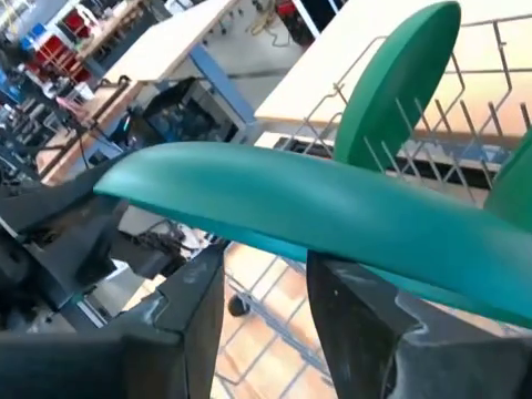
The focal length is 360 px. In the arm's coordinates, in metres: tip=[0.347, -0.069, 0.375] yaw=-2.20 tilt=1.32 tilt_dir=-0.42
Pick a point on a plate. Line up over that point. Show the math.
Plate: at (324, 216)
Where the gripper would land: (268, 256)
Offset right in the image ≈ 0.022 m
Offset up in the image ≈ -0.001 m
Image right, in the arm's axes = (cos(yaw), sin(yaw)) = (cos(-2.20), sin(-2.20)) = (-0.589, -0.808)
Image up, in the arm's axes = (-sin(yaw), cos(yaw)) = (0.808, -0.589)
Move = offset right × image right + offset up × image up = 0.022 × (-0.589, -0.808) + (-0.001) × (0.808, -0.589) = (-0.014, -0.017) m
New position = tip + move = (0.347, -0.069) + (-0.014, -0.017) = (0.333, -0.086) m
Distance to move = √((-0.014)² + (-0.017)²) = 0.022 m
Already lined up (within 0.02 m)? 0.022 ≥ 0.02, so no
